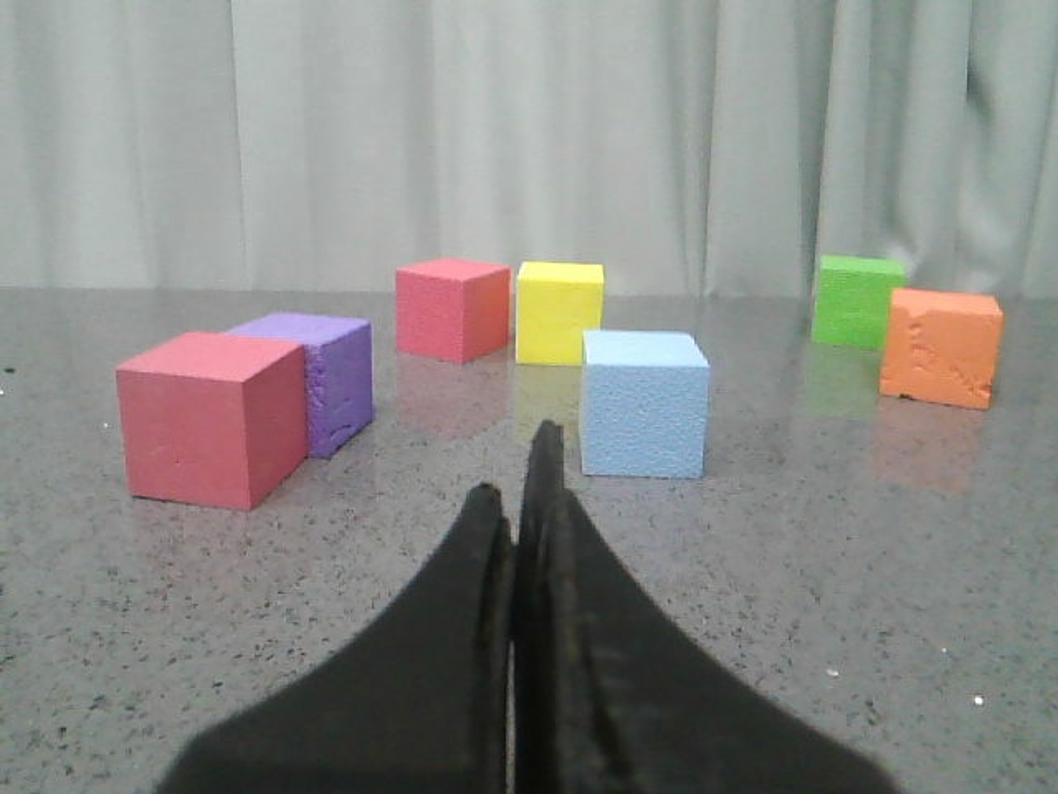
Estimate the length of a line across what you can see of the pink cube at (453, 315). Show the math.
True size: about 7.8 cm
Edges: (453, 260), (453, 361)
Apparent size = 361 - 260 = 101 px
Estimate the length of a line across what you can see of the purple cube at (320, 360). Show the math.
True size: about 7.5 cm
Edges: (289, 312), (364, 425)
Apparent size = sqrt((364 - 289)^2 + (425 - 312)^2) = 136 px
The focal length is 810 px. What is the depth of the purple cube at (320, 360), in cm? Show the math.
Distance from the camera = focal length * true size / apparent size = 810 * 7.5 / 136 = 44.7 cm
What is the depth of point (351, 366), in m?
0.434
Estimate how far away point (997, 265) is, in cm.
82.1
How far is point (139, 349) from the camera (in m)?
0.588
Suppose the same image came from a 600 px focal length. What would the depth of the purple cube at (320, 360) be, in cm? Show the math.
Distance from the camera = focal length * true size / apparent size = 600 * 7.5 / 136 = 33.1 cm
